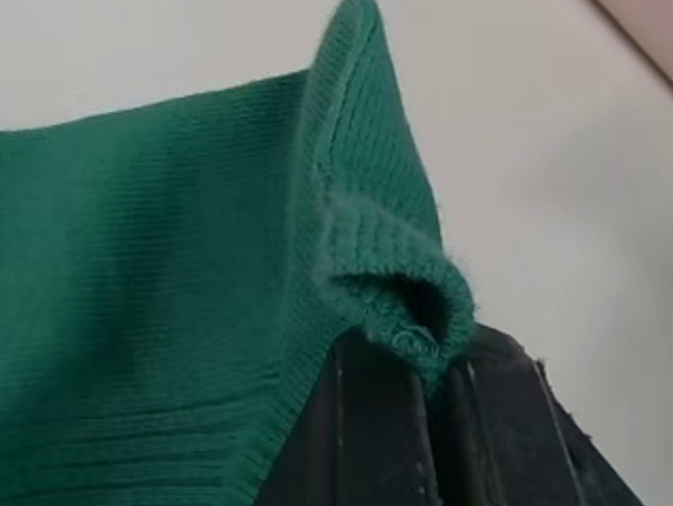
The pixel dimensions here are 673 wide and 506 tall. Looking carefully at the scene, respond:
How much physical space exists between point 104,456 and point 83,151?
0.049 metres

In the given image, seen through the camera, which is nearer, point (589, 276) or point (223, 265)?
point (223, 265)

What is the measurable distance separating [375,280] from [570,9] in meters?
0.285

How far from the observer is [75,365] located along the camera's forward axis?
0.120 m

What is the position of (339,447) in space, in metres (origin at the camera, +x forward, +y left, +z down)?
(0.065, 0.000, 0.015)

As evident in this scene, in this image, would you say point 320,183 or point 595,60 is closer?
point 320,183

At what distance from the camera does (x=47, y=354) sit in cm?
11.9

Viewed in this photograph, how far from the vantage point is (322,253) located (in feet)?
0.265

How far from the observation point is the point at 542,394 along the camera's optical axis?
0.071m

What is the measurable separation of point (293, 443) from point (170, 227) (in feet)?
0.222

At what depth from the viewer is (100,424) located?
11.7cm

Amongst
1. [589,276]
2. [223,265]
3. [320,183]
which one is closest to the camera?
[320,183]

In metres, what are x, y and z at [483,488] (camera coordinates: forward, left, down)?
(0.063, -0.011, 0.018)

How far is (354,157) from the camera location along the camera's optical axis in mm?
93

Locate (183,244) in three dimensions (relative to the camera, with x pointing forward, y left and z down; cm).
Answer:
(12.8, 2.3, -0.1)

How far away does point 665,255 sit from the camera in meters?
0.276

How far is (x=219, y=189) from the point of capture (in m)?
0.128

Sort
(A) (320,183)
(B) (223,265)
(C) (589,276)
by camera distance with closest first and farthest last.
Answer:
(A) (320,183) < (B) (223,265) < (C) (589,276)

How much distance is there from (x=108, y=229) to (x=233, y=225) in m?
0.020

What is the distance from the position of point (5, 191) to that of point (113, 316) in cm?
2.7

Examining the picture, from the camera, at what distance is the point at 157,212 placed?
0.129 m
